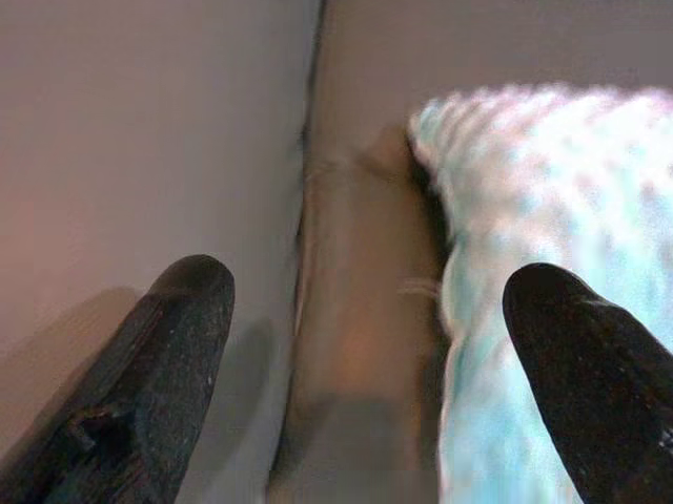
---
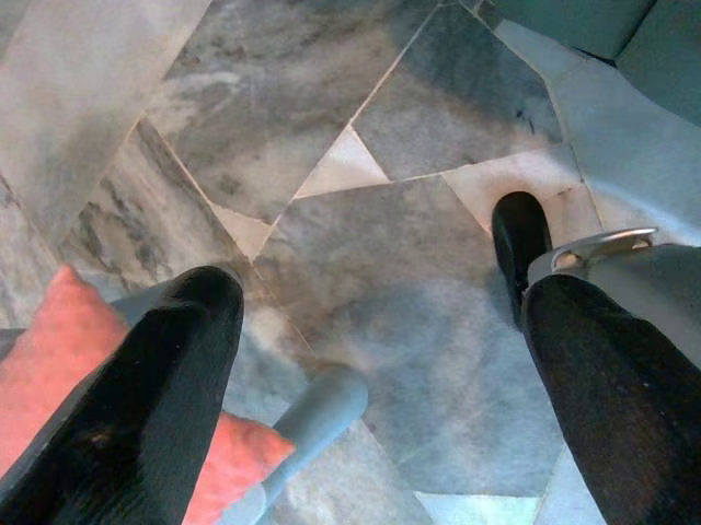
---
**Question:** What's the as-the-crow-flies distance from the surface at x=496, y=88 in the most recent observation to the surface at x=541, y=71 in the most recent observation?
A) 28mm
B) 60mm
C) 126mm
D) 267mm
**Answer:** B

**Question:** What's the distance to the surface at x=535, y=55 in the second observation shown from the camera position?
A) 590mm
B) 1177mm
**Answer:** A

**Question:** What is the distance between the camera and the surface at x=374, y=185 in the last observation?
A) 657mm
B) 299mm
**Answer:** A

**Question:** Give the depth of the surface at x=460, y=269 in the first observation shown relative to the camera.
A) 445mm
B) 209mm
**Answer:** B

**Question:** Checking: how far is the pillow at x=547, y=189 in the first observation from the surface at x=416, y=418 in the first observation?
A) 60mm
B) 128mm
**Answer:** B

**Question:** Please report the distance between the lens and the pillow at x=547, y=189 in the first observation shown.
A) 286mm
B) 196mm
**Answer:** B

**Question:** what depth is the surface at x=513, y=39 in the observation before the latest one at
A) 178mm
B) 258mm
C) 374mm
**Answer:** C

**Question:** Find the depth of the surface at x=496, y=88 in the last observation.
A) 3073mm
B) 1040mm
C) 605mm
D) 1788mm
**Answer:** C

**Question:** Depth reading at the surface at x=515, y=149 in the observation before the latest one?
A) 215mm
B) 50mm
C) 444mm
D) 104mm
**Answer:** A

